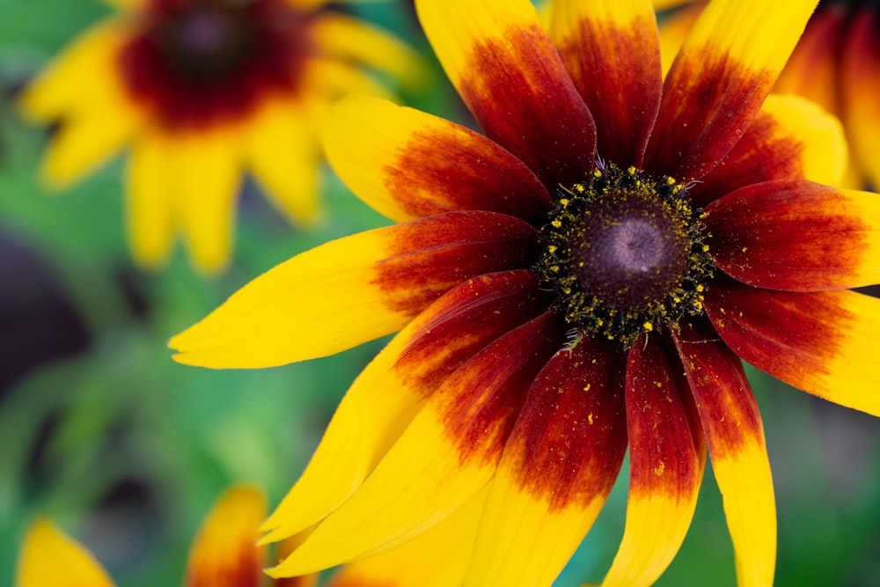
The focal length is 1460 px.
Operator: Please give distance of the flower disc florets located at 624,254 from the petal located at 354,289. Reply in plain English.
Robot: That's roughly 2.7 centimetres.
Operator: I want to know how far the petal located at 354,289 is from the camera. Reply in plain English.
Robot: Close to 14.7 centimetres.
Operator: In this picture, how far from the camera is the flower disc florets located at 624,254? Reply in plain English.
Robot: Looks like 14.7 centimetres.
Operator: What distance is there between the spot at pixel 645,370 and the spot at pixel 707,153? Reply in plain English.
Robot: About 2.3 centimetres, straight-line.
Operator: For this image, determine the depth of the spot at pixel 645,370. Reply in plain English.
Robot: 15.1 centimetres or so.
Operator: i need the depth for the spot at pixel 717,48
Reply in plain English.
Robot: Maybe 15.1 centimetres.
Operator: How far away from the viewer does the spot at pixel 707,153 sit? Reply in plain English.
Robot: Close to 15.1 centimetres.
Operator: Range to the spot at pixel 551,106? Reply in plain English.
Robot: Roughly 15.2 centimetres from the viewpoint.
